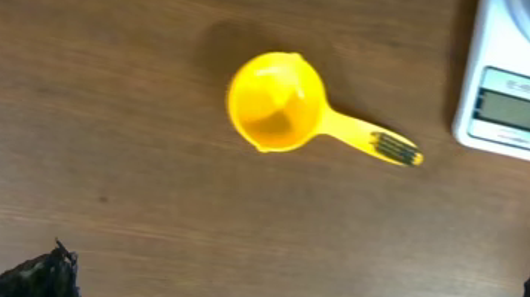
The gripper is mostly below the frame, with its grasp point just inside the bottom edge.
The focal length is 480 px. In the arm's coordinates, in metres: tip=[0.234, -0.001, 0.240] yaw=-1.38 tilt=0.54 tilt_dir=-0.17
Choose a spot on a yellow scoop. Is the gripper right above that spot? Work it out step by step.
Yellow scoop: at (282, 113)
Going straight down, the gripper lands at: (231, 177)
Offset right in the picture ≈ 0.034 m
Offset up in the picture ≈ 0.046 m
Picture right, in the arm's axes = (cos(yaw), sin(yaw)) = (cos(-1.38), sin(-1.38)) = (0.190, -0.982)
Picture up, in the arm's axes = (-sin(yaw), cos(yaw)) = (0.982, 0.190)
Move = offset right * picture right + offset up * picture up = 0.034 * (0.190, -0.982) + 0.046 * (0.982, 0.190) = (0.052, -0.025) m
Goal = tip + move = (0.234, -0.001) + (0.052, -0.025) = (0.286, -0.026) m
Distance to move = sqrt(0.052^2 + (-0.025)^2) = 0.058 m
Lined up (within 0.02 m)? 0.058 >= 0.02, so no
